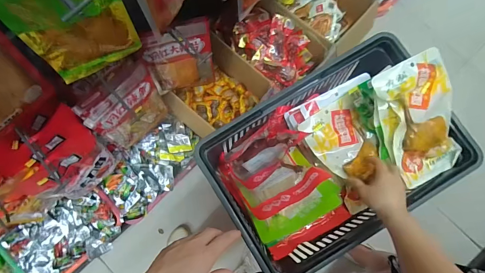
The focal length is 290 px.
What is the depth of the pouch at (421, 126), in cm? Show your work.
Opposite edges: (402, 61), (430, 180)
Actual size ≈ 22.8 cm
Size in pixels = √((430 − 402)² + (180 − 61)²) = 122 px
Distance from the camera = focal length × actual size / size in pixels = 290 × 22.8 / 122 = 54.2 cm
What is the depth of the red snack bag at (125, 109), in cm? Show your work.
Opposite edges: (74, 112), (151, 75)
Actual size ≈ 23.3 cm
Size in pixels = √((151 − 74)² + (112 − 75)²) = 85 px
Distance from the camera = focal length × actual size / size in pixels = 290 × 23.3 / 85 = 79.5 cm
